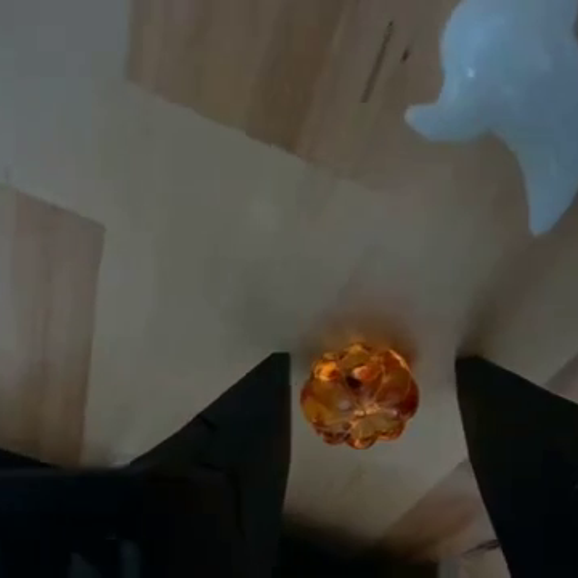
> Gripper-to-small white ghost at (517, 93) alignment offset, please. No need to be exact.
You'd go 1 cm right and 6 cm up.
